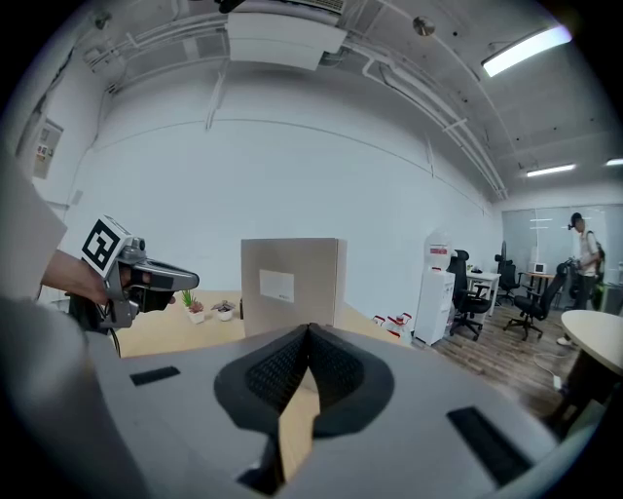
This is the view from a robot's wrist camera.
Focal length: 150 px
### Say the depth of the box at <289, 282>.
about 10.2 inches

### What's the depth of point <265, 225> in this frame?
about 38.9 inches

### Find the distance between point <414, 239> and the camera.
about 55.0 inches

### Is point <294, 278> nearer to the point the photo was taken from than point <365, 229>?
yep

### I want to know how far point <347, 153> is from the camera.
about 45.4 inches

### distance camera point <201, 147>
about 32.5 inches

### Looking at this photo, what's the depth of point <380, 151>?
about 49.6 inches

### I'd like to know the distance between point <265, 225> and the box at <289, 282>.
about 32.1 inches

